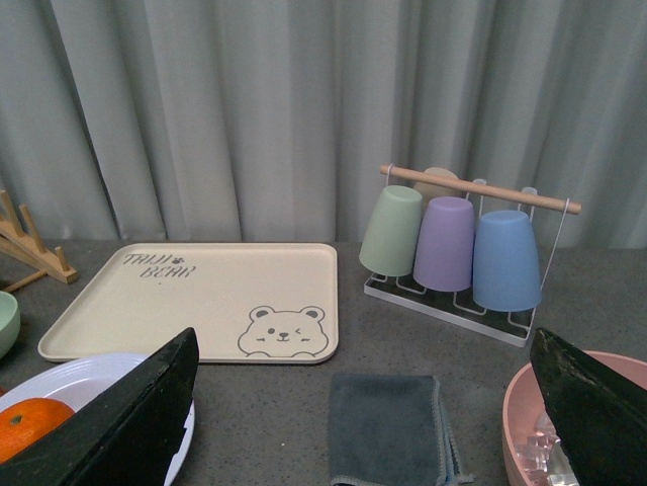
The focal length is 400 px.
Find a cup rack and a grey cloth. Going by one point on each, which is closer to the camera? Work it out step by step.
Cup rack: pixel (455, 308), depth ≈ 56.3 cm
Grey cloth: pixel (389, 434), depth ≈ 39.5 cm
Depths: 39.5 < 56.3
Closer to the camera: grey cloth
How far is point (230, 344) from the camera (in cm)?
51.7
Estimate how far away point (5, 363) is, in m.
0.494
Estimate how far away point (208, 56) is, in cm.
59.3
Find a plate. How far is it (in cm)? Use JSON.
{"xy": [75, 382], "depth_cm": 43.4}
